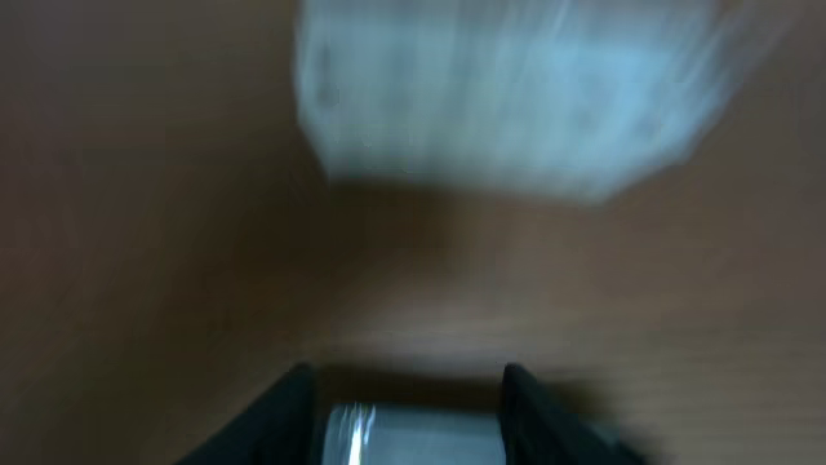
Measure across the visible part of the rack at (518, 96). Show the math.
Real size ≈ 26.5 cm
Edge pixels: (297, 100), (728, 100)
Apparent size = 728 - 297 = 431 px
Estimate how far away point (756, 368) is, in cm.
24.1
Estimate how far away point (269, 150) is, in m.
0.252
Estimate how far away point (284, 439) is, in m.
0.093
